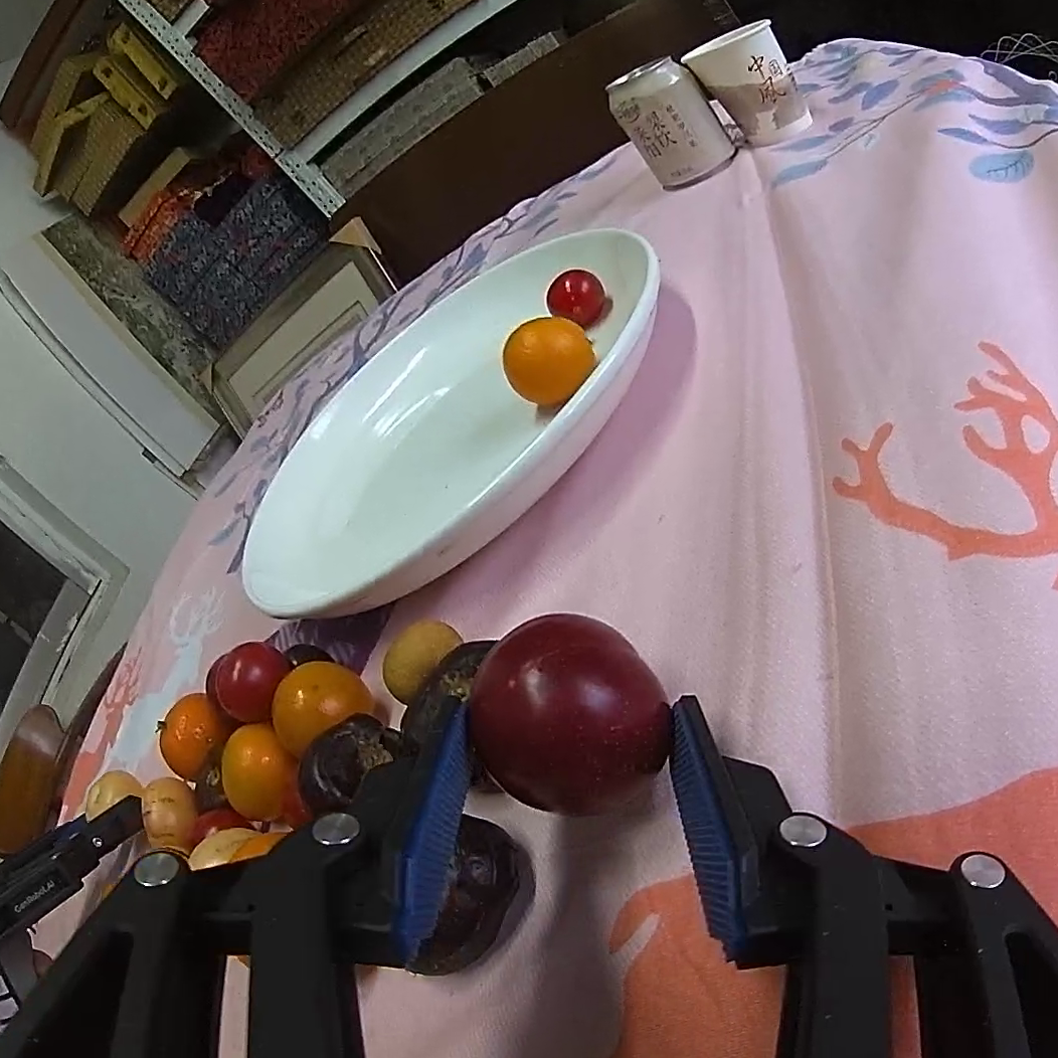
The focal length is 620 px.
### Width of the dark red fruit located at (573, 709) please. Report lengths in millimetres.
I'd say 38mm.

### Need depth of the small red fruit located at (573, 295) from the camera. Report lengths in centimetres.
Roughly 27.7cm.

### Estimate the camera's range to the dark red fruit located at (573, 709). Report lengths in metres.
Somewhere near 0.109m.

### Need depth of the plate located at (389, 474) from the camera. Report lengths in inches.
Roughly 12.7in.

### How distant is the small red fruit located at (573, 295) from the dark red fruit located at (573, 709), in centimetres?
Around 22.7cm.

